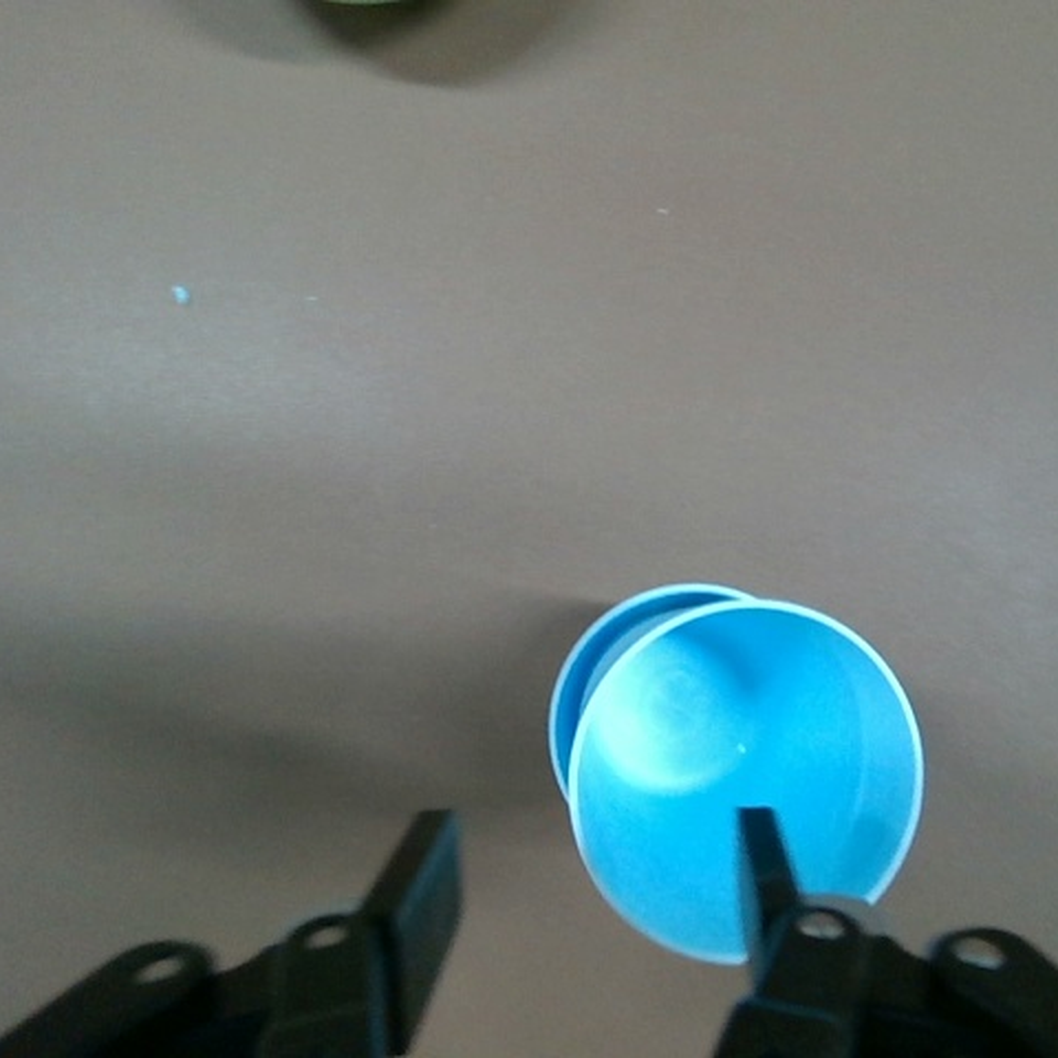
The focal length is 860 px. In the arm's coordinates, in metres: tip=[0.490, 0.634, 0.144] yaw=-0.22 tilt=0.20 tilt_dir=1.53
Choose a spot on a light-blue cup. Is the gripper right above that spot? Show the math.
Light-blue cup: pixel (708, 699)
Where the gripper would land: (630, 744)
Offset right in the picture ≈ 0.026 m
Offset up in the picture ≈ 0.014 m
Picture right, in the arm's axes = (cos(yaw), sin(yaw)) = (cos(-0.22), sin(-0.22)) = (0.976, -0.218)
Picture up, in the arm's axes = (-sin(yaw), cos(yaw)) = (0.218, 0.976)
Move = offset right × picture right + offset up × picture up = 0.026 × (0.976, -0.218) + 0.014 × (0.218, 0.976) = (0.028, 0.008) m
New position = tip + move = (0.490, 0.634) + (0.028, 0.008) = (0.518, 0.642) m
Length of the move = √(0.028² + 0.008²) = 0.029 m
Lined up (within 0.02 m)? 0.029 ≥ 0.02, so no
